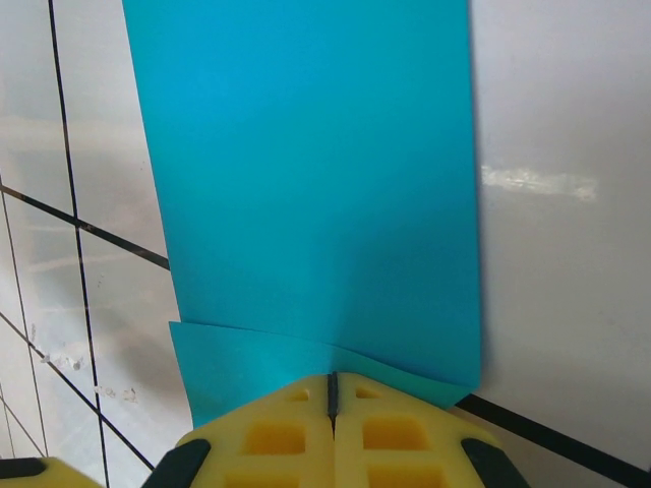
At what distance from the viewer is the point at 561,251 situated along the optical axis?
0.060 m

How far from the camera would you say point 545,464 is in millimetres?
68

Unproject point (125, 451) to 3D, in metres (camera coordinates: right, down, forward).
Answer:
(-0.095, 0.097, 0.190)

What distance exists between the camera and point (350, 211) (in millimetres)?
82

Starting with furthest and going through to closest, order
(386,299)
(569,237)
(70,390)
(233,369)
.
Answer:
(70,390)
(233,369)
(386,299)
(569,237)

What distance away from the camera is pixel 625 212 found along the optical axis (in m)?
0.055

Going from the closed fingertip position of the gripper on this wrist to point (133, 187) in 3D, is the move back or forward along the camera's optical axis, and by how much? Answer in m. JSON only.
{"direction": "forward", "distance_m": 0.042}

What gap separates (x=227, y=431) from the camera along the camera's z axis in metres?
0.066

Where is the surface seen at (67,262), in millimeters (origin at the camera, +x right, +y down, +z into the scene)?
(-122, 7, 188)

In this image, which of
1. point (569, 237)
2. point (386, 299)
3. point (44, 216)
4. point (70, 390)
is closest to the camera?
point (569, 237)

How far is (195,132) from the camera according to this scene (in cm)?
10.8

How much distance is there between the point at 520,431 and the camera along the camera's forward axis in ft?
0.230

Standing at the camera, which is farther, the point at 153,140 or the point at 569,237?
the point at 153,140

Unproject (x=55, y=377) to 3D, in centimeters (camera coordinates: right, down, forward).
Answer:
(-16.1, 7.7, 23.8)

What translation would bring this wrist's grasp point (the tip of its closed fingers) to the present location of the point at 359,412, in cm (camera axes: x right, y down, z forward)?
(0.4, -0.5, -2.2)

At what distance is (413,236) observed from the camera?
0.074 metres

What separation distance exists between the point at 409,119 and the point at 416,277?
0.094 ft

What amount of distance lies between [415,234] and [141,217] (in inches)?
3.96

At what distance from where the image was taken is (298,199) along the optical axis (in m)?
0.090

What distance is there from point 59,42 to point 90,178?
0.051 m

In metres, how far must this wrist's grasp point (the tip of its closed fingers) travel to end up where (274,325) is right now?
0.024

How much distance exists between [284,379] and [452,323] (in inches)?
2.04

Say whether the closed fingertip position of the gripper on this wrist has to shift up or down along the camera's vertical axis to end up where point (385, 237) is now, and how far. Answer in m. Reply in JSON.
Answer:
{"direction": "up", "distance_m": 0.037}

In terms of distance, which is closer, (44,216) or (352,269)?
(352,269)

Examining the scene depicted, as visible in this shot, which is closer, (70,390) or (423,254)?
(423,254)

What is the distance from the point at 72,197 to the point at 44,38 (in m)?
0.062
